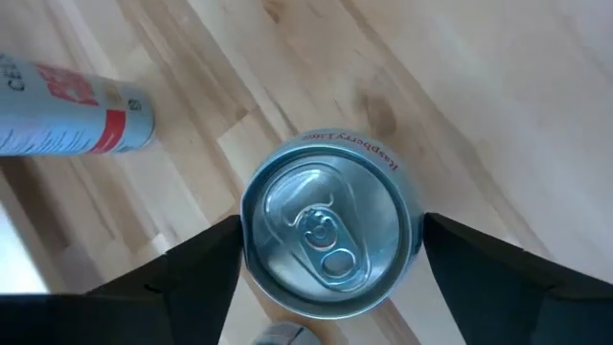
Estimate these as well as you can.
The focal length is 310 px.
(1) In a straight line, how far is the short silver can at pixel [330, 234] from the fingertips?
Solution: 1.5cm.
